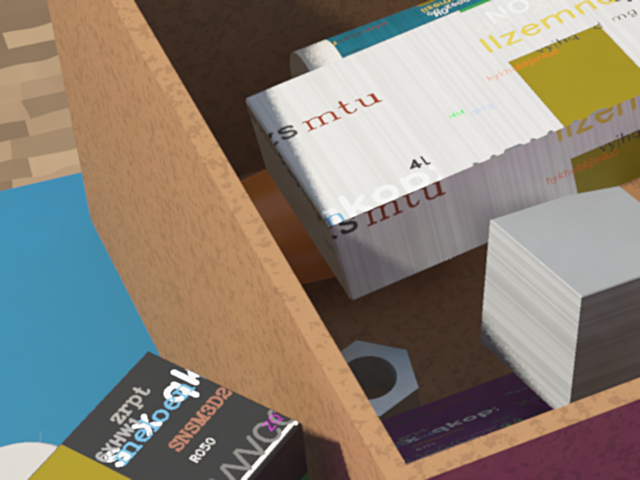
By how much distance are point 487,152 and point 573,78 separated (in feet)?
0.160

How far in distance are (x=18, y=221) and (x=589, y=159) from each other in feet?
1.142

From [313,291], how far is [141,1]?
0.151m

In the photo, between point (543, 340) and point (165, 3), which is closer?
point (543, 340)

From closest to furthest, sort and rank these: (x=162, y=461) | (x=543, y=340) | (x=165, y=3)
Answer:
(x=162, y=461)
(x=543, y=340)
(x=165, y=3)

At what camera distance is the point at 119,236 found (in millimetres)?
1038

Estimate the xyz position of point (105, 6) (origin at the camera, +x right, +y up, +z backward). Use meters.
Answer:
(-0.081, 0.088, -0.883)

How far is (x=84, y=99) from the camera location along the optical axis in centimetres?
100.5

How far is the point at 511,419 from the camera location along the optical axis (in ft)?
2.884

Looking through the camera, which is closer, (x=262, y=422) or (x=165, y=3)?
(x=262, y=422)

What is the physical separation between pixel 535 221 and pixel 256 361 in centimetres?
11.3

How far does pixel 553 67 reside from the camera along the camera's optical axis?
2.866 feet

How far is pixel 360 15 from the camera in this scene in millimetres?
1078

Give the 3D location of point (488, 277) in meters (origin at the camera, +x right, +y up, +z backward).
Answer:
(0.062, -0.014, -0.860)

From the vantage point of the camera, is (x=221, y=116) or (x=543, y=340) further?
(x=221, y=116)

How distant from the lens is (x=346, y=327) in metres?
1.039

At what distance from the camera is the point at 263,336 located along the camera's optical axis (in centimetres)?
80.3

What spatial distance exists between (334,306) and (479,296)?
0.212 ft

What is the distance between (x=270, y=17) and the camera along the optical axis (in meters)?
1.058

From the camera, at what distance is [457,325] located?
3.397ft

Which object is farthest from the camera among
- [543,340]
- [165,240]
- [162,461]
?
[165,240]

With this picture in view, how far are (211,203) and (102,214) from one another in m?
0.259

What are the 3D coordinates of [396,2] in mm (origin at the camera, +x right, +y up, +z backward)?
(35, 109, -1082)
